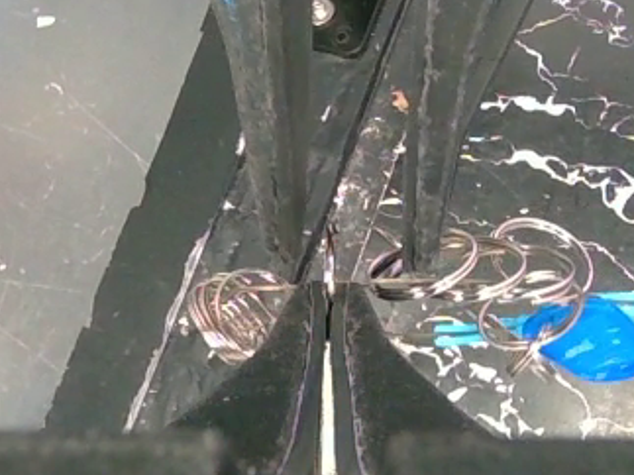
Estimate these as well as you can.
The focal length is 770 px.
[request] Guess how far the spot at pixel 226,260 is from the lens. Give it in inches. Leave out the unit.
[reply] 18.8
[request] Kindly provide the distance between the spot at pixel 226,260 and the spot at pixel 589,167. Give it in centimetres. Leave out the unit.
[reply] 22.2
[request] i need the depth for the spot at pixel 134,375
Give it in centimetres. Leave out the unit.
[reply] 47.5
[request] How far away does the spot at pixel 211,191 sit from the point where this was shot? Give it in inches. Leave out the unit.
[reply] 19.1
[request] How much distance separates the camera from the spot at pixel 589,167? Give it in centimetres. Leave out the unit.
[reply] 43.2
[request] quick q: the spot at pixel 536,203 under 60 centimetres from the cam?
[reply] yes
